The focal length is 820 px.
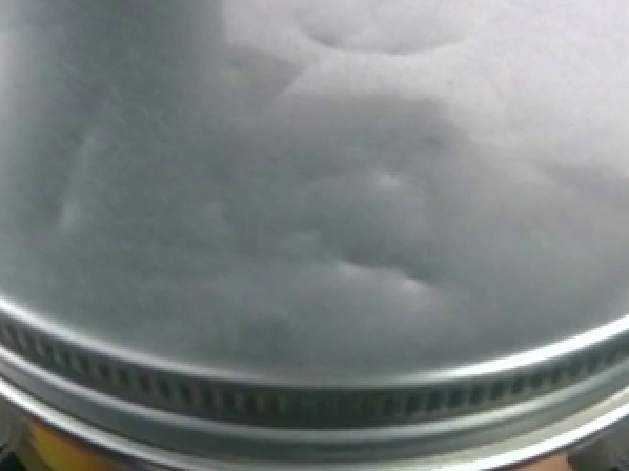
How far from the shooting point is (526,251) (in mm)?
63

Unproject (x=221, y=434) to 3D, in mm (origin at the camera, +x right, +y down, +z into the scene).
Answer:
(-7, 16, 64)

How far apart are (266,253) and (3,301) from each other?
0.78 inches

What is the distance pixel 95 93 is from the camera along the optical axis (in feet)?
0.229

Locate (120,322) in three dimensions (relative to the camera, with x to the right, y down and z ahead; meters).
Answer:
(-0.014, 0.006, 0.060)

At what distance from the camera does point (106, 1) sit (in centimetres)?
7.6

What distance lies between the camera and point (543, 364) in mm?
60

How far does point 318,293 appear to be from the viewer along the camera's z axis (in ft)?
0.201

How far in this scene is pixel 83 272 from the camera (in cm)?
6.2

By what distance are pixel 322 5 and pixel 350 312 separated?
0.030 metres

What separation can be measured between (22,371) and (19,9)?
0.107ft

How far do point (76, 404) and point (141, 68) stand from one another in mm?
29

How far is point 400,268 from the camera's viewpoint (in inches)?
2.46

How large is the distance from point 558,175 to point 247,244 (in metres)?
0.025

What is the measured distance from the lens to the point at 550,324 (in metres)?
0.060

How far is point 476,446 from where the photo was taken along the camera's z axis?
6.8 cm

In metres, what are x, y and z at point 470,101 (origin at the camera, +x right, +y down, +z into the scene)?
(0.013, -0.011, 0.070)
